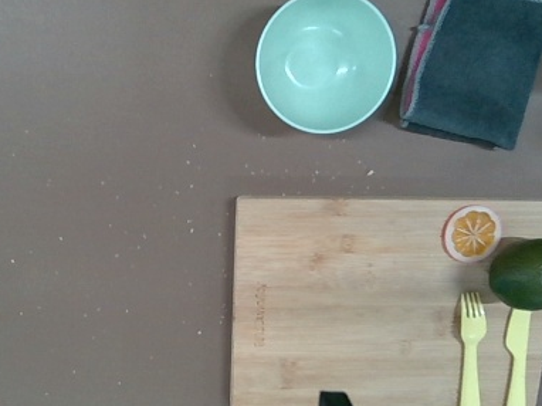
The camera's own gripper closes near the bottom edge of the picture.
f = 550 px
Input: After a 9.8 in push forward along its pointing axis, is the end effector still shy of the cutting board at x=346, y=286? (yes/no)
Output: Yes.
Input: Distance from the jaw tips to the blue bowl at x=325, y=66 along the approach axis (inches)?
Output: About 14.0 in along the axis.
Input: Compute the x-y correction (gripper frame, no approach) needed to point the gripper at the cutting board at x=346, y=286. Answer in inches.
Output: The gripper should go 6.4 in right and 2.6 in down.
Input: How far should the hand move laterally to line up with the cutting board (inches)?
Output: Around 6.4 in right.
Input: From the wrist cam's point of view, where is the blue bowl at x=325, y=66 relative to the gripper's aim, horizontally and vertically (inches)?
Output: About 5.2 in right and 5.7 in up.
